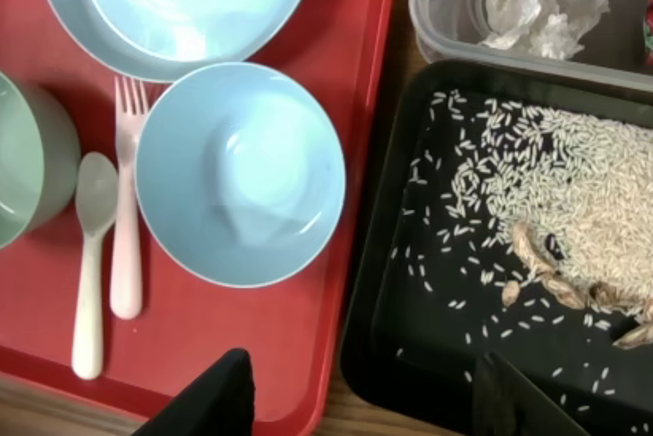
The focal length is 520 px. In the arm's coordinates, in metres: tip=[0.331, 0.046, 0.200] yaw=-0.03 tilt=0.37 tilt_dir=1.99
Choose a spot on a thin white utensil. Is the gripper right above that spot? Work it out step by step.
Thin white utensil: at (132, 96)
Where the gripper would land: (424, 212)
Error right in the image ≈ -0.183 m
Error up in the image ≈ 0.069 m
Image right, in the arm's axes = (cos(yaw), sin(yaw)) = (cos(-0.03), sin(-0.03)) = (1.000, -0.030)
Image up, in the arm's axes = (-sin(yaw), cos(yaw)) = (0.030, 1.000)
Move = error right * image right + error up * image up = -0.183 * (1.000, -0.030) + 0.069 * (0.030, 1.000) = (-0.181, 0.074) m
New position = tip + move = (0.331, 0.046) + (-0.181, 0.074) = (0.150, 0.120) m
Length of the move = sqrt((-0.181)^2 + 0.074^2) = 0.196 m
Lined up (within 0.02 m)? 0.196 >= 0.02, so no
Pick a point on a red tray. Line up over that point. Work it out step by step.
Red tray: at (2, 295)
Where the gripper would land: (424, 212)
Error right in the image ≈ -0.303 m
Error up in the image ≈ -0.071 m
Image right, in the arm's axes = (cos(yaw), sin(yaw)) = (cos(-0.03), sin(-0.03)) = (1.000, -0.030)
Image up, in the arm's axes = (-sin(yaw), cos(yaw)) = (0.030, 1.000)
Move = error right * image right + error up * image up = -0.303 * (1.000, -0.030) + (-0.071) * (0.030, 1.000) = (-0.305, -0.062) m
New position = tip + move = (0.331, 0.046) + (-0.305, -0.062) = (0.026, -0.016) m
Length of the move = sqrt((-0.305)^2 + (-0.062)^2) = 0.311 m
Already lined up (within 0.02 m)? 0.311 >= 0.02, so no
